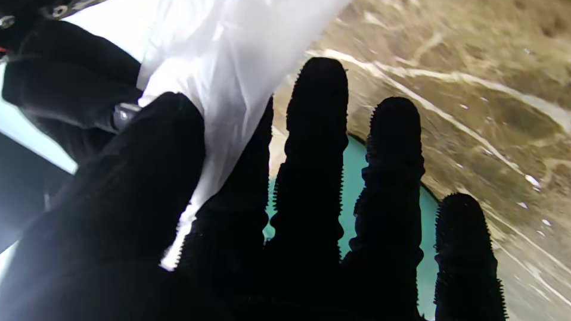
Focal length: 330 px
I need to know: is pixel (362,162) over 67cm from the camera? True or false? false
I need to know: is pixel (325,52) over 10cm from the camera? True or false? true
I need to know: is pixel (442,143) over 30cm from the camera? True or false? false
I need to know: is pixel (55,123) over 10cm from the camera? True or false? true
